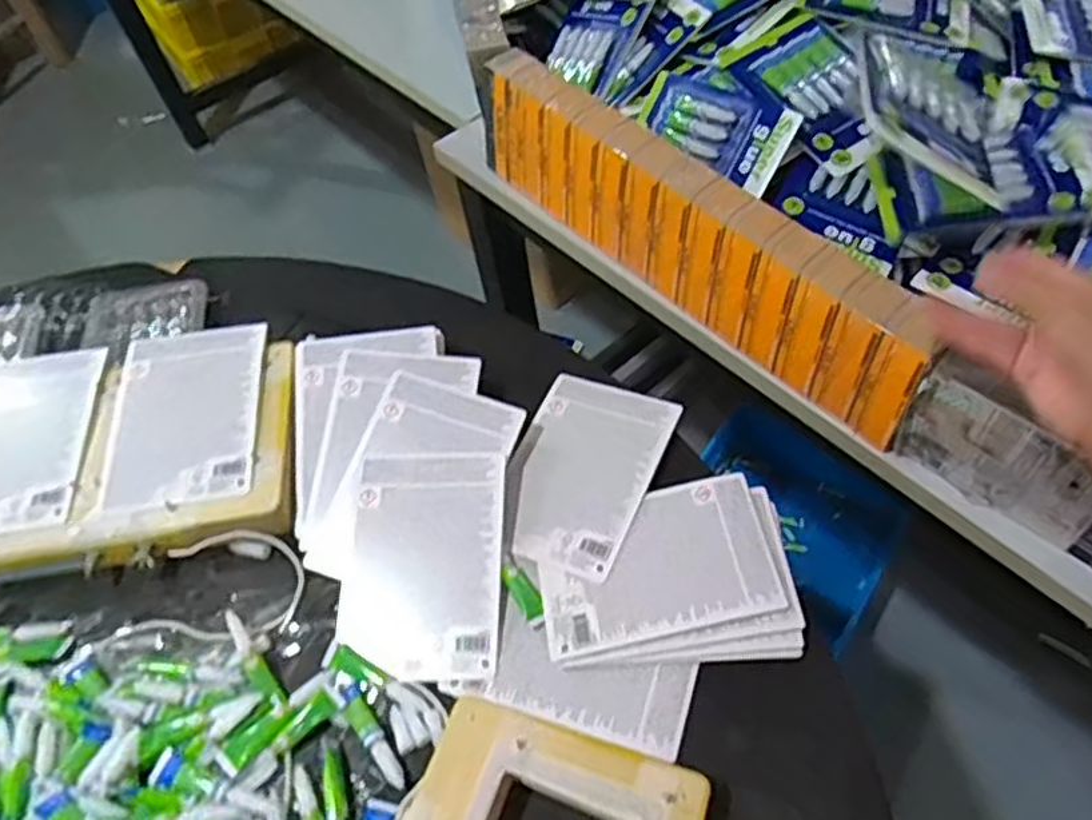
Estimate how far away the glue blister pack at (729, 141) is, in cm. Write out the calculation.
Opposite edges: (651, 86), (782, 161)
Actual size ≈ 14.0 cm
Size in pixels = √((782 - 651)² + (161 - 86)²) = 151 px
Focal length ≈ 800 px
Distance = focal length × actual size / size in pixels = 800 × 14.0 / 151 = 74.2 cm
